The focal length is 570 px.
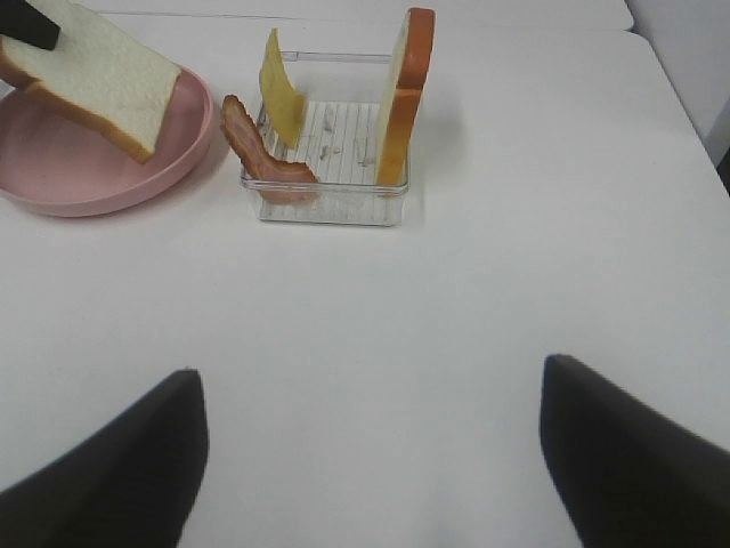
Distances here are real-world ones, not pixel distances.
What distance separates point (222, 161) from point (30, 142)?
0.18 meters

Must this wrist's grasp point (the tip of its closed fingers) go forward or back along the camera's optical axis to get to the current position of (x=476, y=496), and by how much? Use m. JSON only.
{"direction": "forward", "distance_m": 0.215}

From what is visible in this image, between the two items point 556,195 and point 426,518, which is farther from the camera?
point 556,195

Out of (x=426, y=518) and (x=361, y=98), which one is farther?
(x=361, y=98)

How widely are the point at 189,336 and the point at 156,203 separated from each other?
0.14 metres

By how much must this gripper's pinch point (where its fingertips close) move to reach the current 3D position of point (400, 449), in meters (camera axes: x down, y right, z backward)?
(0.090, 0.022, -0.233)

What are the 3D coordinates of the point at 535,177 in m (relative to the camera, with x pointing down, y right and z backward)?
(-0.068, 0.153, -0.512)

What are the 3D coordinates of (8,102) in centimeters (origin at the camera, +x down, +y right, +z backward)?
(-14.0, -33.2, -53.7)

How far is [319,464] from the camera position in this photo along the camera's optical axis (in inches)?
13.68

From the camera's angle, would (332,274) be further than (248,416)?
Yes

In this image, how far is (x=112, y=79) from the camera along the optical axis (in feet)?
1.52

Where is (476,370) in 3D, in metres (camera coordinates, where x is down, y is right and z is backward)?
(0.080, 0.076, -0.388)

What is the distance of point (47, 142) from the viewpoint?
53.4cm

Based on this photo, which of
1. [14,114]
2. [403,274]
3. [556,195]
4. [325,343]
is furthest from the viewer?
[14,114]

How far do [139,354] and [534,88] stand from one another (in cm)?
45.8

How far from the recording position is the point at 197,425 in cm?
11.3

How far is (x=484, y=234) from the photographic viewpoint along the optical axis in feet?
1.54

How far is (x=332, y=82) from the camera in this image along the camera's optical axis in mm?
576

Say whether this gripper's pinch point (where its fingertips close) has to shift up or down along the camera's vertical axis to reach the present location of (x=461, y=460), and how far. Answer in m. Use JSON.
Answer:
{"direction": "down", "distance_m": 0.095}

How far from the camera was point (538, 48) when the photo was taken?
64.8 cm

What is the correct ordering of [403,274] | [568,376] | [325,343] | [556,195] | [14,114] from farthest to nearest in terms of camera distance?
[14,114]
[556,195]
[403,274]
[325,343]
[568,376]

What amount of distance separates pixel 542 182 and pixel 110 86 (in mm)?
371

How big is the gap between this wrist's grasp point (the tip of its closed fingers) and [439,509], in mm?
244

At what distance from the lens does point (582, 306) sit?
0.42m

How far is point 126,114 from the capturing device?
465 millimetres

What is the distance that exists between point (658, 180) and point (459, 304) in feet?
0.76
